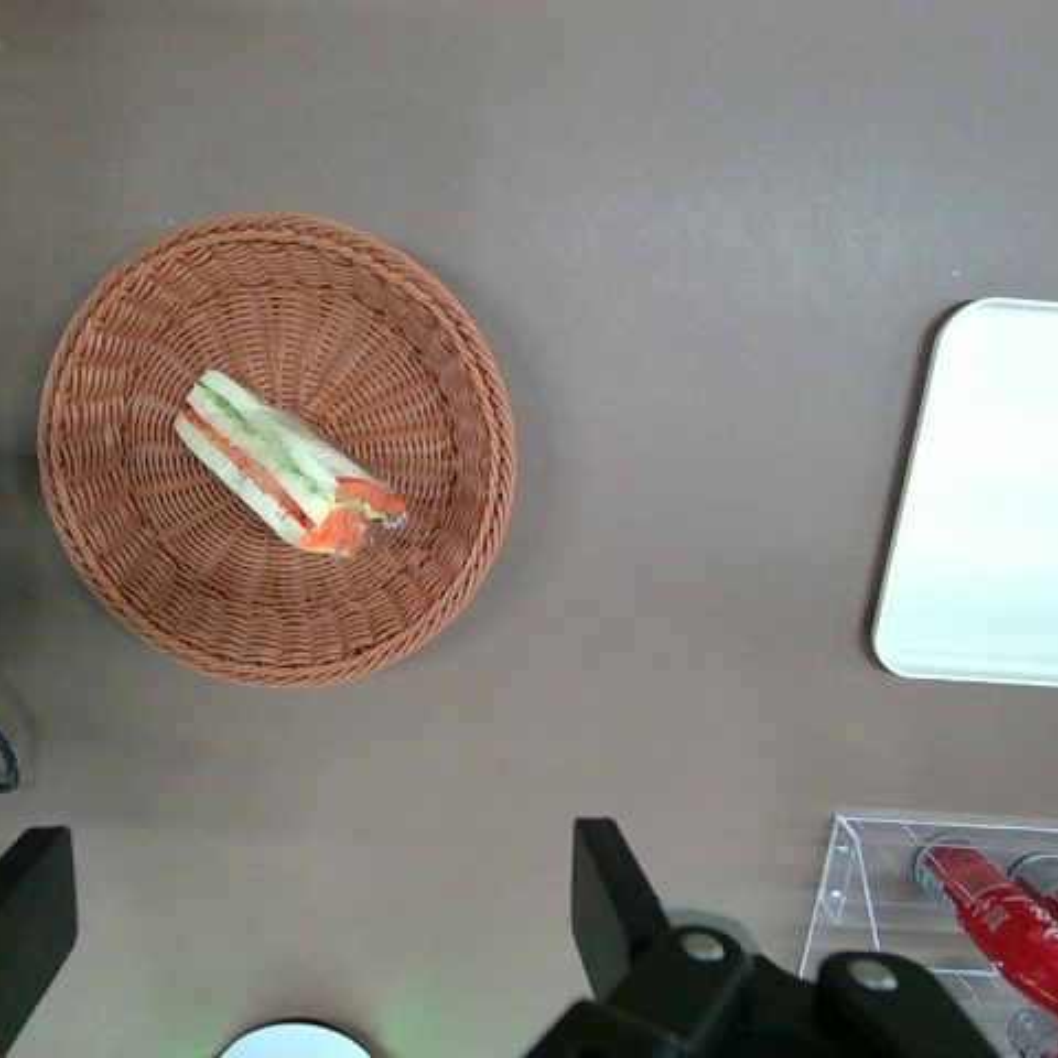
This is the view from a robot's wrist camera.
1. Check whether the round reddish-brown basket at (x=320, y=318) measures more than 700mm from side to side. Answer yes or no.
no
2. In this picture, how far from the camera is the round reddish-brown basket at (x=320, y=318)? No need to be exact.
21in
